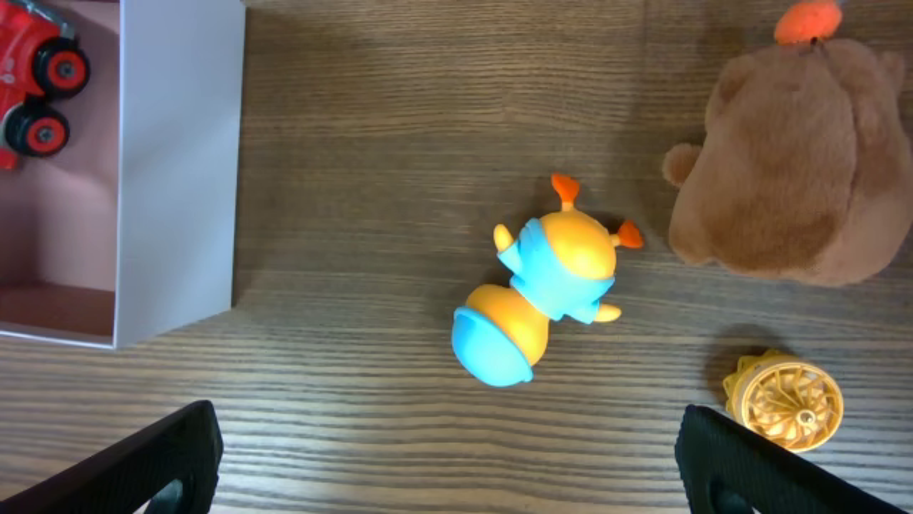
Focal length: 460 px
Question: Is the brown plush bear in the direction the gripper goes when it moves left in the camera image?
A) no
B) yes
Answer: A

Question: From the camera's view, does putting your hand on the left side of the brown plush bear and pushing move the brown plush bear toward the blue-orange toy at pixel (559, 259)?
A) no
B) yes
Answer: A

